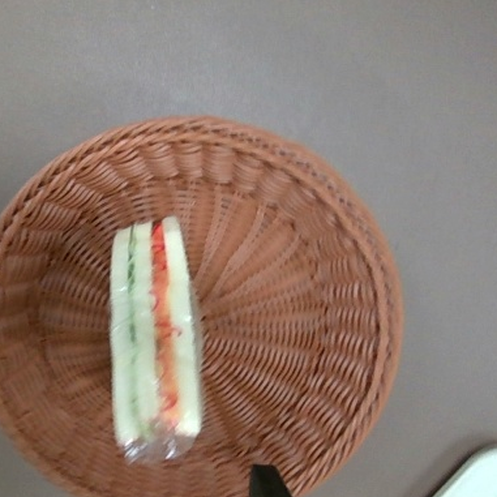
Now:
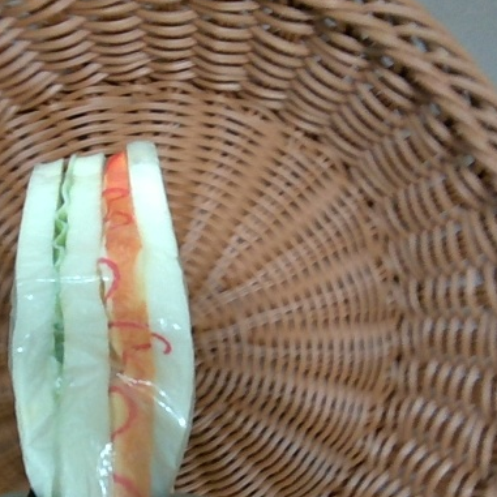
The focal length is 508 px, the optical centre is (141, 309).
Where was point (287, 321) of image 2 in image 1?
[258, 312]
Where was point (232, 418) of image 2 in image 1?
[228, 366]
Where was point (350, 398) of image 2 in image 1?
[297, 354]
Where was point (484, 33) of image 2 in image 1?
[372, 142]
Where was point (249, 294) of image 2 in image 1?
[235, 298]
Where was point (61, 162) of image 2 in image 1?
[130, 228]
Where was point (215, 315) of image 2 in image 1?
[216, 309]
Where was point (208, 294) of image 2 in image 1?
[212, 298]
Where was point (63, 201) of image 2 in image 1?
[131, 255]
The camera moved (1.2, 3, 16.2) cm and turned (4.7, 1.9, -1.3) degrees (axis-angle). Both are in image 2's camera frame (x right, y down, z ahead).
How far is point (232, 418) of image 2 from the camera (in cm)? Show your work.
In image 1: (228, 366)
Lens distortion: small
With the camera's turn undone = (228, 366) rotated by (-4.7, -1.9, 1.3) degrees = (210, 410)
Parallax in x = 210 − 232 = -22 px
Pixels from centre = 210 − 141 = 69 px
Depth = (focal length × move right − pixels from centre × move ahead) / parallax = (508 × 1.2 − 69 × 16.2) / (-22) = (609.6 − 1117.8) / (-22) = -508.2 / (-22) = 23.1 cm
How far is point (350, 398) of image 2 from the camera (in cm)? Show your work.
In image 1: (297, 354)
Lens distortion: small
With the camera's turn undone = (297, 354) rotated by (-4.7, -1.9, 1.3) degrees = (279, 399)
Parallax in x = 279 − 350 = -71 px
Pixels from centre = 279 − 141 = 138 px
Depth = (focal length × move right − pixels from centre × move ahead) / parallax = (508 × 1.2 − 138 × 16.2) / (-71) = (609.6 − 2235.6) / (-71) = -1626 / (-71) = 22.9 cm
